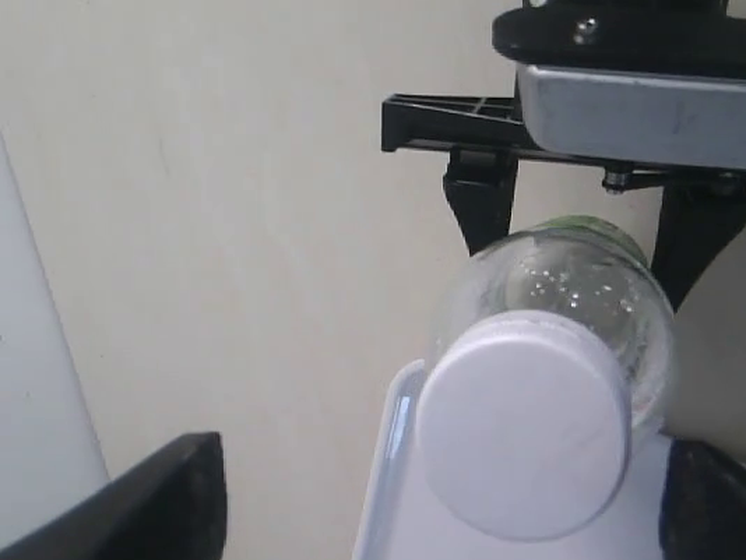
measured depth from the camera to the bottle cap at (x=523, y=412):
12.4 cm
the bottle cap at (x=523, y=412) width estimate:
3.9 cm
